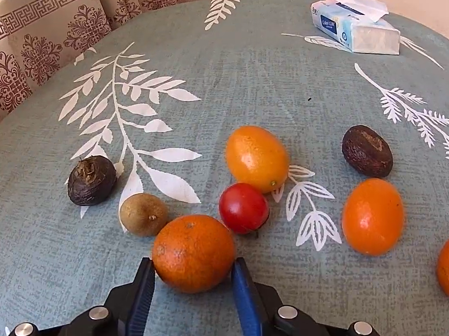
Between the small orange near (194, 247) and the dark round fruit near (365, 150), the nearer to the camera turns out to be the small orange.
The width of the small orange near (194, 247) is 1.5 inches.
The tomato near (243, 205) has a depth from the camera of 5.3 inches.
